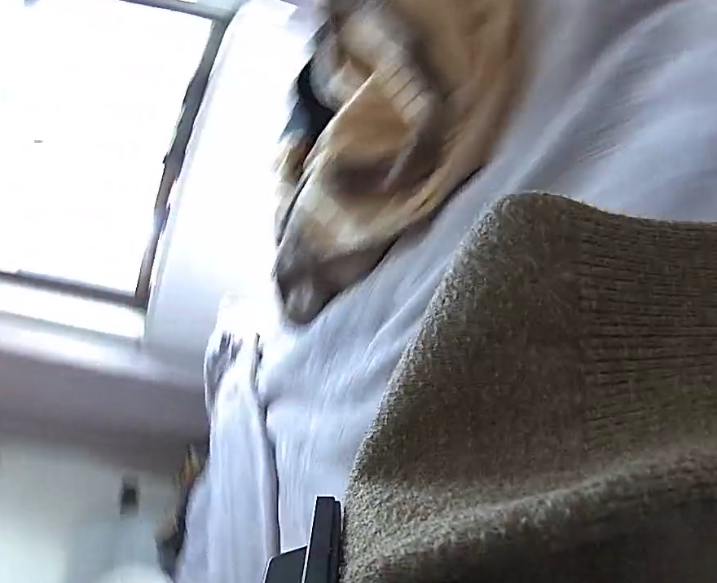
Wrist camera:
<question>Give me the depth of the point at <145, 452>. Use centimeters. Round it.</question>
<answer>210 centimeters</answer>
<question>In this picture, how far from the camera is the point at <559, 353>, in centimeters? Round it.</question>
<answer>11 centimeters</answer>
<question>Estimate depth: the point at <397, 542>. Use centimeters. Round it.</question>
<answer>8 centimeters</answer>
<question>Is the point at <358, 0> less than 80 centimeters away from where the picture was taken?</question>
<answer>yes</answer>
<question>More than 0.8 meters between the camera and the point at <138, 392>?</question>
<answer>yes</answer>
